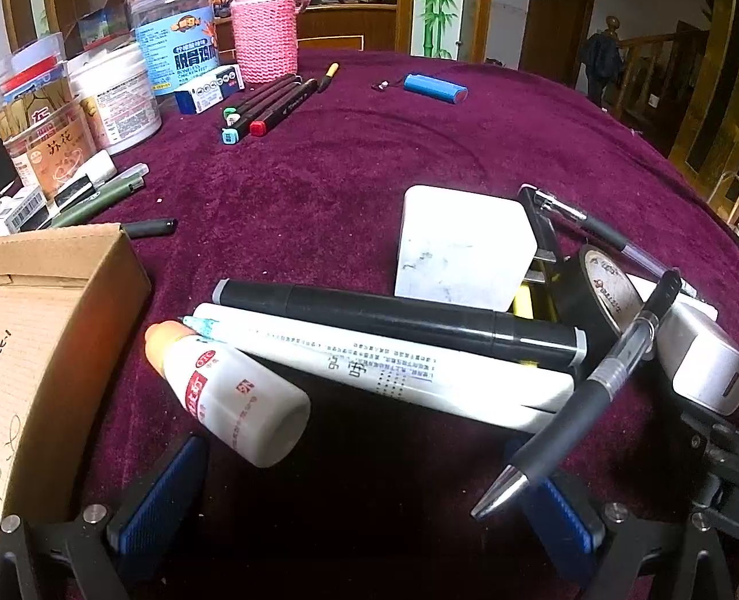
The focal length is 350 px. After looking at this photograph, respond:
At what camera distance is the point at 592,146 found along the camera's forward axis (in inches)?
12.12

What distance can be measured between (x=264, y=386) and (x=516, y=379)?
7.8cm

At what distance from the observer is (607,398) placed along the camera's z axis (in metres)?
0.084

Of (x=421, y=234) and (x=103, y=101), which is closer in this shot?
(x=421, y=234)

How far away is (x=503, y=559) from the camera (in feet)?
0.275

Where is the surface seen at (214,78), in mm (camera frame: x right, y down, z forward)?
(-168, -254, 312)

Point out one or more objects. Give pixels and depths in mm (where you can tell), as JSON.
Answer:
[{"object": "white USB charger", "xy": [703, 357]}, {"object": "black marker", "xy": [399, 314], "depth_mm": 123}, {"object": "black tape roll", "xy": [603, 297]}, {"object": "black click pen", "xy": [582, 406], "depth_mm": 83}, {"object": "white block", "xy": [465, 248], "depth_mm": 123}, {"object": "pink knitted bottle", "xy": [265, 33]}]

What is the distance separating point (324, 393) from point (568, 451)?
0.083m

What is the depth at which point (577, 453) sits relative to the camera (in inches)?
4.18

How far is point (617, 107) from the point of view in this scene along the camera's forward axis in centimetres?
217.0

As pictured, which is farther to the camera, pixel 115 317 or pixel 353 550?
pixel 115 317

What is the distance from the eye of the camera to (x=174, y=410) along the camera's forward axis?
112 mm

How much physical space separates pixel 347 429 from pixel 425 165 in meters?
0.188

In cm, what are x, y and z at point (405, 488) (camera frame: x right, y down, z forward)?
(1.2, 5.9, 10.0)

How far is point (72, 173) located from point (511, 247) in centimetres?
33.0

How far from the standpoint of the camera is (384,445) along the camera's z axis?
109mm

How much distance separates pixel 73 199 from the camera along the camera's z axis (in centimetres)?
19.1
